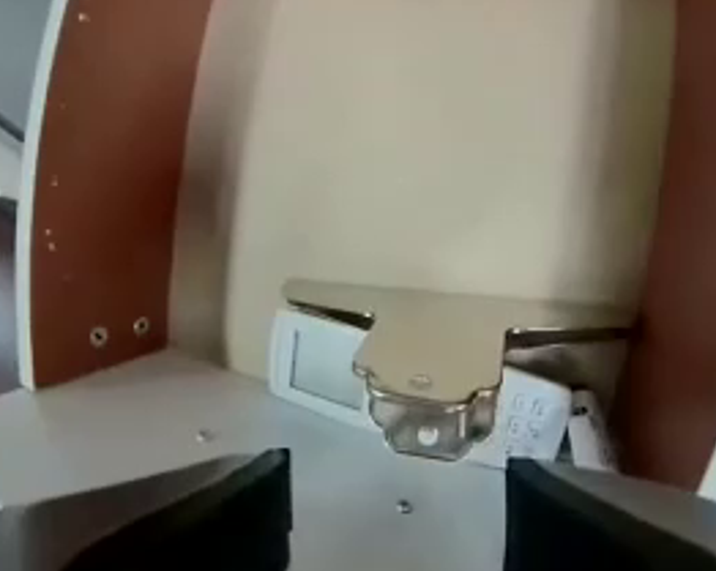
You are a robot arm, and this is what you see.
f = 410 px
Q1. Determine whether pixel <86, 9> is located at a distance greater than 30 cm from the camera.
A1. nope

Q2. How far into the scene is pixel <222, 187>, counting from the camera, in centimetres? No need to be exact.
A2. roughly 23 cm

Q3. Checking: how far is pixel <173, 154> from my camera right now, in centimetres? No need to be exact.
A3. roughly 23 cm

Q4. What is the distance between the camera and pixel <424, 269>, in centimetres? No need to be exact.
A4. roughly 21 cm

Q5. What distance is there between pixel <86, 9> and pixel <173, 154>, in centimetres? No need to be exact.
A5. roughly 9 cm

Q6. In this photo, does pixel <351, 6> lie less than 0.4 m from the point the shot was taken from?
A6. yep

